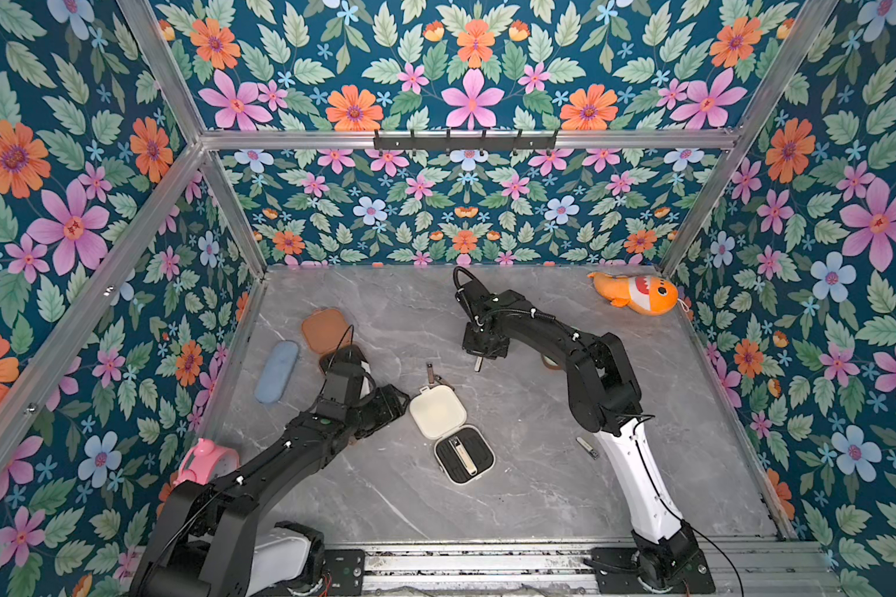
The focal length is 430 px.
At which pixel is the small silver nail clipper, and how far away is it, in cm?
(583, 444), 90.0 cm
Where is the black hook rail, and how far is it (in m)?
(411, 142), 0.939 m
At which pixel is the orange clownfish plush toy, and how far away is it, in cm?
(645, 293), 105.8 cm
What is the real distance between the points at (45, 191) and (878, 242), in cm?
125.8
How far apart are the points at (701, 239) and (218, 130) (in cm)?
121.6
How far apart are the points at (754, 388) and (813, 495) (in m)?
0.23
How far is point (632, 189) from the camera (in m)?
1.07
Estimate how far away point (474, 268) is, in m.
1.25
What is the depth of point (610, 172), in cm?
103.7
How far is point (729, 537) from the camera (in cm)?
80.8
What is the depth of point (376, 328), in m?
1.10
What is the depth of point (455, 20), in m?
0.78
